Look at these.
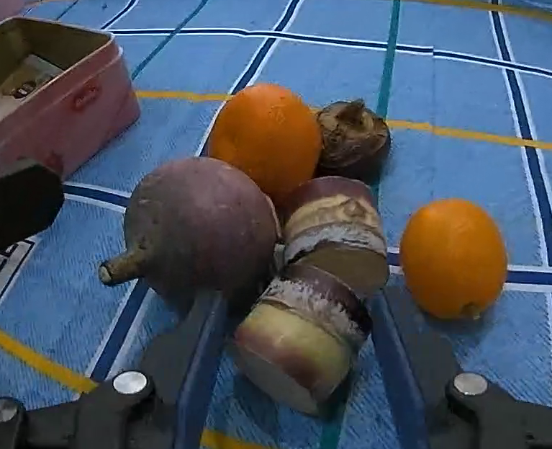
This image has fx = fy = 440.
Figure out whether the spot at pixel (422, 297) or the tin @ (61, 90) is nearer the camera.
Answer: spot at pixel (422, 297)
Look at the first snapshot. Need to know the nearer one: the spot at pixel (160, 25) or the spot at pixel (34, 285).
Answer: spot at pixel (34, 285)
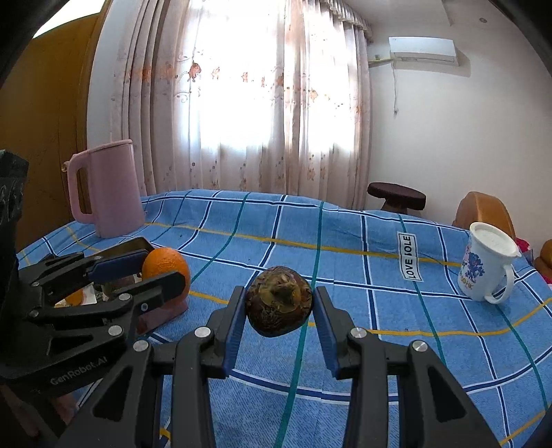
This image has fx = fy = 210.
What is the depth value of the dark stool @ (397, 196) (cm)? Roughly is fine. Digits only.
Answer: 168
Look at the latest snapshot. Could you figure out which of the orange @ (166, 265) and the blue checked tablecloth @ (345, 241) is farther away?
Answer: blue checked tablecloth
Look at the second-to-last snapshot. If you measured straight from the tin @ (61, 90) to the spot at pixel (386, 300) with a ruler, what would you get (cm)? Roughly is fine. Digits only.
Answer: 17
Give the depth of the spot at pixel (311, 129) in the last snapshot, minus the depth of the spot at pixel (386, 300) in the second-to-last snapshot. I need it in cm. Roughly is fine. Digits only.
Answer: 141
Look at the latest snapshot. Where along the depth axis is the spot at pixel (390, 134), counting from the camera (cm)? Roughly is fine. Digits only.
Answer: 197
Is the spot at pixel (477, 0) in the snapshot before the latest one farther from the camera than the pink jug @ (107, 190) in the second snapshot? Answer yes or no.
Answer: no
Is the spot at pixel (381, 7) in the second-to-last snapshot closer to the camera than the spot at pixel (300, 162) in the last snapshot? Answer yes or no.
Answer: yes
